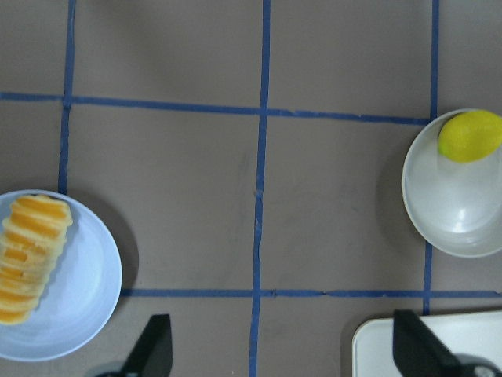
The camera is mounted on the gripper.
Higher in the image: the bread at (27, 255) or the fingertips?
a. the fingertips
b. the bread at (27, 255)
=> b. the bread at (27, 255)
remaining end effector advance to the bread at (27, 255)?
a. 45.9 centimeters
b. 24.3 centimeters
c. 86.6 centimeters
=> b. 24.3 centimeters
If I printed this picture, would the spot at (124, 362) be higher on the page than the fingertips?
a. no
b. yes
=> a. no
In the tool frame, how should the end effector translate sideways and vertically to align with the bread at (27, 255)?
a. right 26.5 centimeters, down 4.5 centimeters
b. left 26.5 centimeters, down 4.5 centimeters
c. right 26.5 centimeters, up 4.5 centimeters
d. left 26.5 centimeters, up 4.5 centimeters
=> b. left 26.5 centimeters, down 4.5 centimeters
